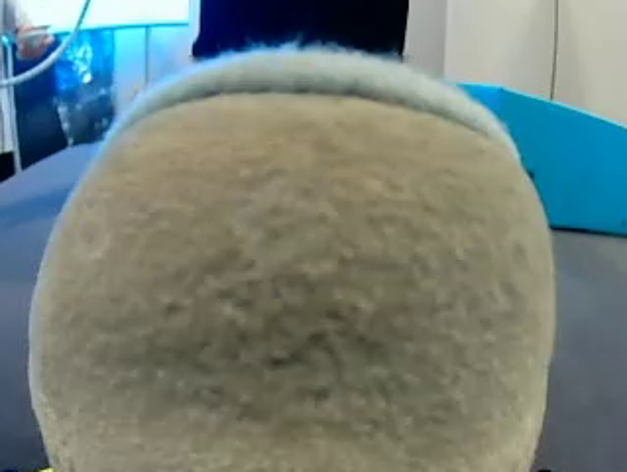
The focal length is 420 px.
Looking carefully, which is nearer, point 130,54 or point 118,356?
point 118,356

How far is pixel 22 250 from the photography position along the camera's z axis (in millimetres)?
286

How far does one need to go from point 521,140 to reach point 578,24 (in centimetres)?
216.7

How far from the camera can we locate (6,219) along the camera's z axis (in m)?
0.365

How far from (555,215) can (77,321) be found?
1.584ft

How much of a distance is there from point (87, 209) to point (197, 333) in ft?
0.069

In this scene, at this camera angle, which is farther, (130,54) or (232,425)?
(130,54)

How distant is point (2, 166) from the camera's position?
3.263 feet

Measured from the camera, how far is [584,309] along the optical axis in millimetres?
250

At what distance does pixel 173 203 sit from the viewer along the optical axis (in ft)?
0.143

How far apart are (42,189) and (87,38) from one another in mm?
1808

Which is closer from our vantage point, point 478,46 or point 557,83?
point 478,46

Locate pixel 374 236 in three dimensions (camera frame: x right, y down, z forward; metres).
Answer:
(0.007, 0.000, 0.044)

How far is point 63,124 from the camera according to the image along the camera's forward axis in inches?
73.68

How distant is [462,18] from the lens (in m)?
1.618

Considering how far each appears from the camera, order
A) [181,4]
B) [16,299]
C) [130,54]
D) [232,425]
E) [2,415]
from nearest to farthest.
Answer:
[232,425], [2,415], [16,299], [181,4], [130,54]

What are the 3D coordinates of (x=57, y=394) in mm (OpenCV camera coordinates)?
(-34, 20, 45)

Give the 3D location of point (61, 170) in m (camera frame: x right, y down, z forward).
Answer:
(-0.412, -0.125, 0.594)

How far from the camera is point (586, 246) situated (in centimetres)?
38.1

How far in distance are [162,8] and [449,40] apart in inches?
50.41

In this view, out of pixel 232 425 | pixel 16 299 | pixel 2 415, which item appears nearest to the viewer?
pixel 232 425

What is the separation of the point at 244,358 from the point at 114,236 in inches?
0.80

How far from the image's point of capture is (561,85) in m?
1.912
